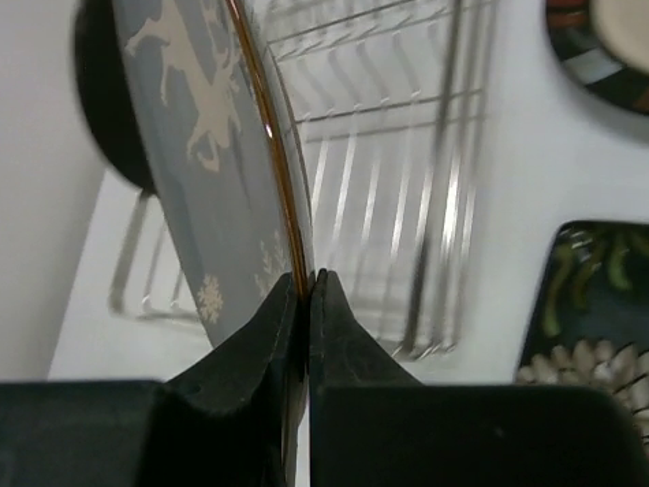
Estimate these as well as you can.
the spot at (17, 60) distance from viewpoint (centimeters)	73.6
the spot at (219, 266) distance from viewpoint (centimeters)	20.0
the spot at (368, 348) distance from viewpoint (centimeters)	9.2
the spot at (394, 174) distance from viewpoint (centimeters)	46.2
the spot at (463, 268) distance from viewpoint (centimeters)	39.9
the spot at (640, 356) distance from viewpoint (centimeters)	30.5
